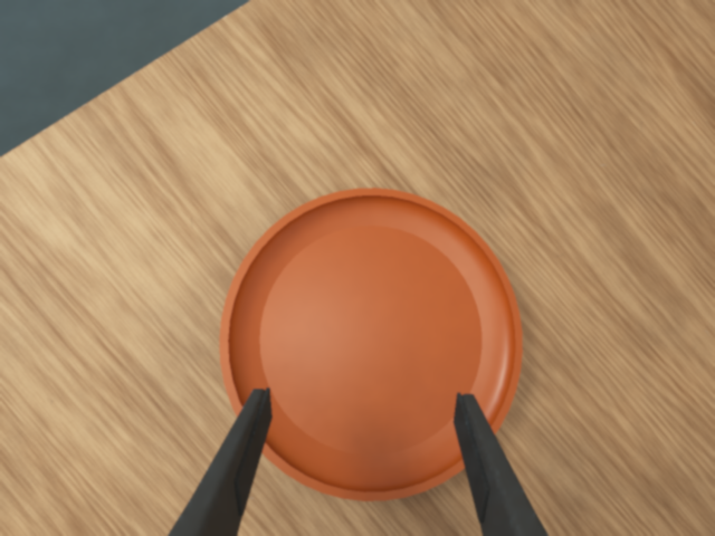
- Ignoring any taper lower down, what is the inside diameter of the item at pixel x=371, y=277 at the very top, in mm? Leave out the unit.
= 128
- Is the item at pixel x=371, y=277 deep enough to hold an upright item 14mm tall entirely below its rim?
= Nope
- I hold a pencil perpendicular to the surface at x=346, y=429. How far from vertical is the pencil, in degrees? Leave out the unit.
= 0
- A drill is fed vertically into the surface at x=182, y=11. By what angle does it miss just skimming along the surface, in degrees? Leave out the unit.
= 0
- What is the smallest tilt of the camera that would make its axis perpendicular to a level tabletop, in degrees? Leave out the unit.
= 12
